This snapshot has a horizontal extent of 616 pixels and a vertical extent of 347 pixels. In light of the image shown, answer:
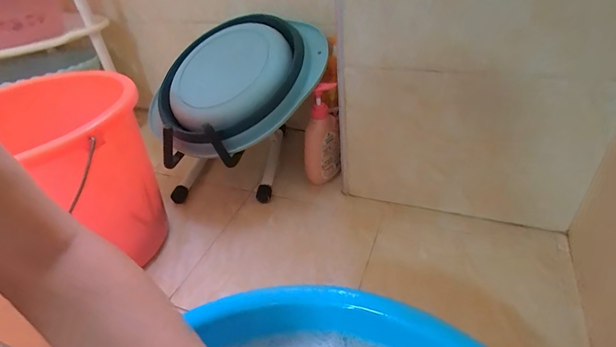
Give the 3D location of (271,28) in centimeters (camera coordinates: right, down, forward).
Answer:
(-7.9, -30.8, 76.4)

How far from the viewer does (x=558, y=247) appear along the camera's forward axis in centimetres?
61.8

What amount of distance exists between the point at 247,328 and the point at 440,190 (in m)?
0.469

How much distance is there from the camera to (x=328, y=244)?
68.4 cm

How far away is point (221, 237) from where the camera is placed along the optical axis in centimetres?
71.9

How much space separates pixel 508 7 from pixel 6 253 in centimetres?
59.2

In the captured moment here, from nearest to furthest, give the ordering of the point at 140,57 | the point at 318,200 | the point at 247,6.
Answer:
1. the point at 318,200
2. the point at 247,6
3. the point at 140,57

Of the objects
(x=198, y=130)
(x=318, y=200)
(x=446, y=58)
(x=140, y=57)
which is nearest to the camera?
(x=446, y=58)

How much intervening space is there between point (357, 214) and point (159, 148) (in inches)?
19.48

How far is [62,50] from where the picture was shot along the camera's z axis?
110.0 centimetres

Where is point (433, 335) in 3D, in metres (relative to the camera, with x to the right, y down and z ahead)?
(0.124, 0.160, 0.355)

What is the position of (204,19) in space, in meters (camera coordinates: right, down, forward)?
(-0.274, -0.406, 0.951)

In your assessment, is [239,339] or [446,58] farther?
[446,58]

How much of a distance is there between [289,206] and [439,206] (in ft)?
1.008

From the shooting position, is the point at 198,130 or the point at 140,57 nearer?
the point at 198,130

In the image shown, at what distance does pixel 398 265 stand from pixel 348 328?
0.911 feet

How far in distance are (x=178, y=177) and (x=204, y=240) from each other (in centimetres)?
21.4

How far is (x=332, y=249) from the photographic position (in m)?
0.675

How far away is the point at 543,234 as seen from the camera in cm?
64.2

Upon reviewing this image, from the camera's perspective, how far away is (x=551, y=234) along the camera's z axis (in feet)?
2.097

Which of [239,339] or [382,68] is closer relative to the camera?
[239,339]

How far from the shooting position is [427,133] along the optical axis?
2.079ft

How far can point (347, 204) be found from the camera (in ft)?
2.486
